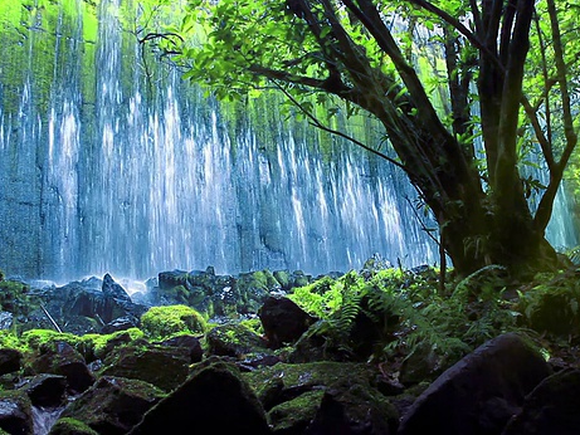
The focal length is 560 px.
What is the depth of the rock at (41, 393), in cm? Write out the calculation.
Edges: (20, 388), (67, 388)
Physical size: about 34.6 cm
Size in the image = 67 - 20 = 47 px
Depth = focal length * physical size / size in the image = 560 * 34.6 / 47 = 412.3 cm
